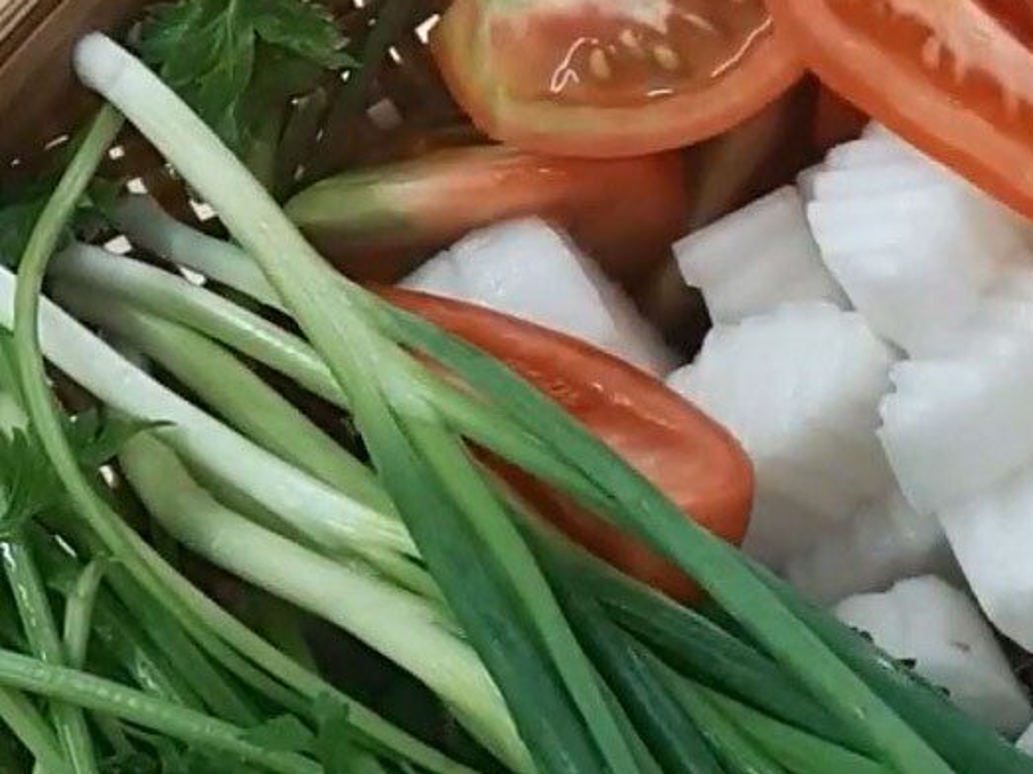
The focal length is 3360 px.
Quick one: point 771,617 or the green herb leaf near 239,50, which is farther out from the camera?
Seen from the camera, of the green herb leaf near 239,50 and point 771,617 the further one is the green herb leaf near 239,50.
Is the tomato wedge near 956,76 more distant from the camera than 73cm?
no
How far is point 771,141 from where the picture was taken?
The depth of point 771,141 is 55.4cm.
